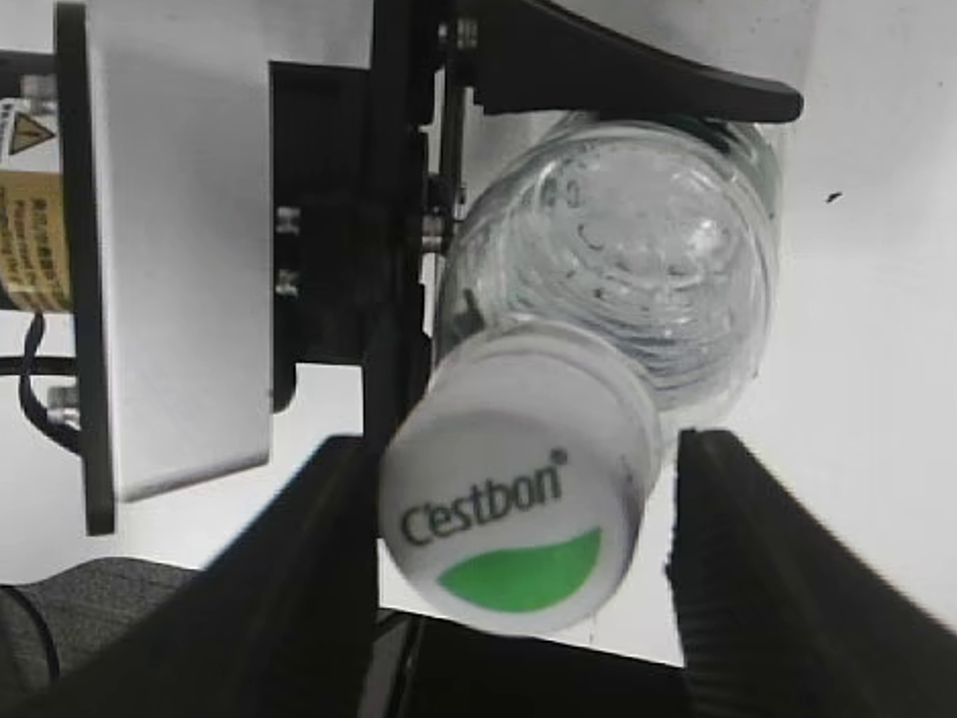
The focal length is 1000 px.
Prompt: If the two objects were actually the same size, which would look smaller in the image, the white cap located at (519,476) or the bottle located at (609,284)?
A: the bottle
B: the white cap
Response: A

Prompt: Would the bottle located at (609,284) need a longer hook than the white cap located at (519,476) to pull it in to the camera?
A: no
B: yes
Response: B

Prompt: Which is more likely to get stuck when fed through a small hole, the white cap located at (519,476) or the bottle located at (609,284)?
A: the bottle
B: the white cap
Response: A

Prompt: If a gripper can open just wide enough to grasp the white cap located at (519,476), can it open wide enough to grasp the bottle located at (609,284)?
A: no
B: yes
Response: A

